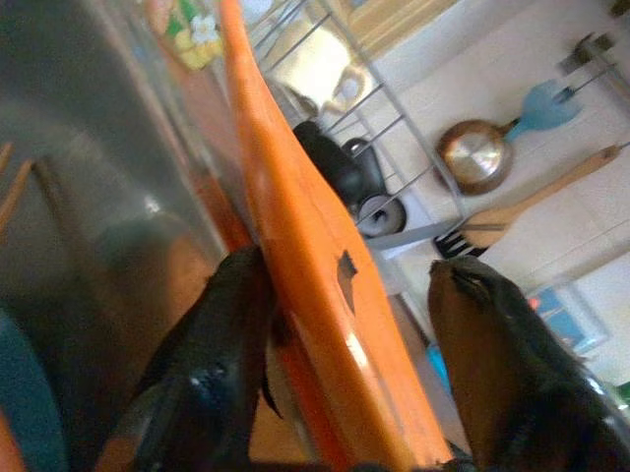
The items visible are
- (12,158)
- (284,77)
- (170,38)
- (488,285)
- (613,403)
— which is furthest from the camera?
(284,77)

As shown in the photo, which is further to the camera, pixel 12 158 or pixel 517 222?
pixel 517 222

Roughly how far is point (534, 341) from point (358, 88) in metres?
0.425

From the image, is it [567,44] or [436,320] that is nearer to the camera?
[436,320]

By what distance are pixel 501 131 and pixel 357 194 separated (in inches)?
22.25

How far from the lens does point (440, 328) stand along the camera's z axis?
9.5 centimetres

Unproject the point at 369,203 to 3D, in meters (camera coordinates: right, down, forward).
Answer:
(0.069, -0.044, 0.518)

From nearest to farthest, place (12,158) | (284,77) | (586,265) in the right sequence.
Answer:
(12,158) < (284,77) < (586,265)

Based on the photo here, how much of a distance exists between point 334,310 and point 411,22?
69.8 cm

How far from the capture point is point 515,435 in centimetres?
6.6

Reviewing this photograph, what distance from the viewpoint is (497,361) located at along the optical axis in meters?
0.071

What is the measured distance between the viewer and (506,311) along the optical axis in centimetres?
7.2

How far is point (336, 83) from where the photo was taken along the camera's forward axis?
0.430 metres

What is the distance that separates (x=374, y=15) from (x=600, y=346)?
682 mm

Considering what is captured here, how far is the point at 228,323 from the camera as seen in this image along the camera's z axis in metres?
0.068

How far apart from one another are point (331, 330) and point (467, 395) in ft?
0.105

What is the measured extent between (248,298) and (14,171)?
189 mm

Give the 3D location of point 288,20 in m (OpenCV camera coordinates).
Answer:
(-0.032, -0.250, 0.456)

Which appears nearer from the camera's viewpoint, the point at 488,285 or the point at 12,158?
the point at 488,285

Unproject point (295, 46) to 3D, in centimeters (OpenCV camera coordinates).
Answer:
(-2.2, -20.4, 42.4)

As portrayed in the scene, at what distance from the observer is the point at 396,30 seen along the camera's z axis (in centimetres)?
64.8

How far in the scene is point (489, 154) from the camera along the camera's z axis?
759 millimetres

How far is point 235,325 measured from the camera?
69 millimetres
